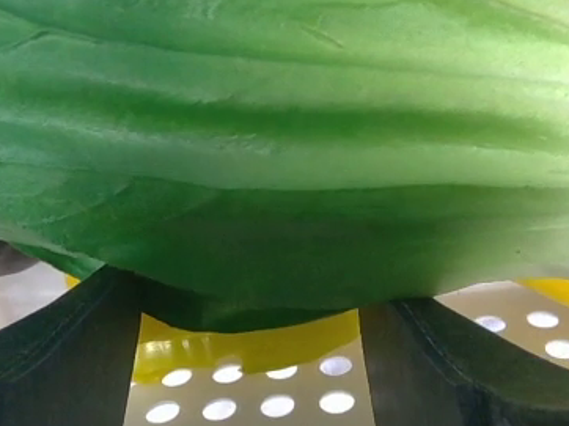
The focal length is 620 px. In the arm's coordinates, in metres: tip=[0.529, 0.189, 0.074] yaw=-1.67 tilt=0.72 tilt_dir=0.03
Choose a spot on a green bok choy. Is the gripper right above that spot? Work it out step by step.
Green bok choy: at (211, 49)
Spot straight below the gripper: (247, 267)
Error right in the image ≈ 0.004 m
Error up in the image ≈ 0.049 m
Image right, in the arm's axes = (cos(yaw), sin(yaw)) = (cos(-1.67), sin(-1.67)) = (-0.099, -0.995)
Image up, in the arm's axes = (-sin(yaw), cos(yaw)) = (0.995, -0.099)
Move = error right · image right + error up · image up = 0.004 · (-0.099, -0.995) + 0.049 · (0.995, -0.099) = (0.048, -0.009) m
Target = tip + move = (0.529, 0.189) + (0.048, -0.009) = (0.577, 0.180) m
Length of the move = √(0.048² + (-0.009)²) = 0.049 m
Lined up (within 0.02 m)? 0.049 ≥ 0.02, so no
